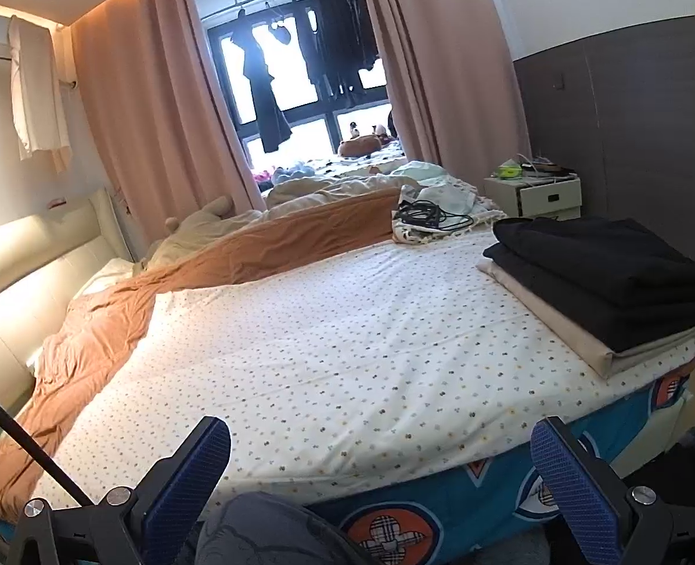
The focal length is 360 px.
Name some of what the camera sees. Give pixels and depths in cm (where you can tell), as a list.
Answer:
- folded clothes (606, 272): 33.0 cm
- white nightstand (542, 194)
- bed (501, 499): 35.9 cm

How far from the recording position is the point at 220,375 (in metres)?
0.519

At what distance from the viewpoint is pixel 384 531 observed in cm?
35.7

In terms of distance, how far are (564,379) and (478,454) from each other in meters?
0.129

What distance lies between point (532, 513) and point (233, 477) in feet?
1.284

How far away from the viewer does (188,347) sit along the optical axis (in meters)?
0.655

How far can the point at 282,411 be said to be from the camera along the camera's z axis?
410 mm

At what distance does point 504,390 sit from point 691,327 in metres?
0.299

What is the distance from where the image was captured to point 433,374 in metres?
0.409

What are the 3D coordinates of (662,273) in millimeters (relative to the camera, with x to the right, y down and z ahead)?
(358, -22, 303)

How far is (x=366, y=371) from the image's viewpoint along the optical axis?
449 millimetres

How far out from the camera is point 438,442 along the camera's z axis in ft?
1.080

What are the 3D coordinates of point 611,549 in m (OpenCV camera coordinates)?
(0.065, 0.065, 0.054)

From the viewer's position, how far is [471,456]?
32.4 centimetres
